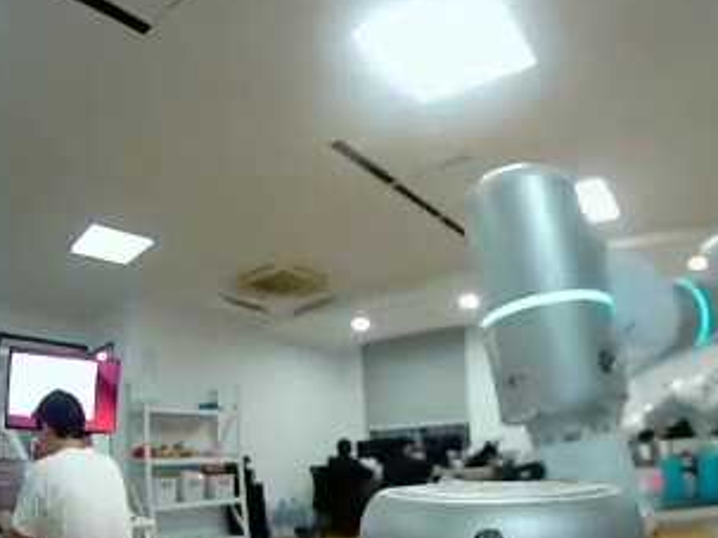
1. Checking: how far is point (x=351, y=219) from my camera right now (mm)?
3656mm
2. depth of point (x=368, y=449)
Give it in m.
5.734m
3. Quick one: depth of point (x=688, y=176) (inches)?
108.7in
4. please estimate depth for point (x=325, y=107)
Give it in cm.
251.6cm
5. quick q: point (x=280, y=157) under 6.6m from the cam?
Yes
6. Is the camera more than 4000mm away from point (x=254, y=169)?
No
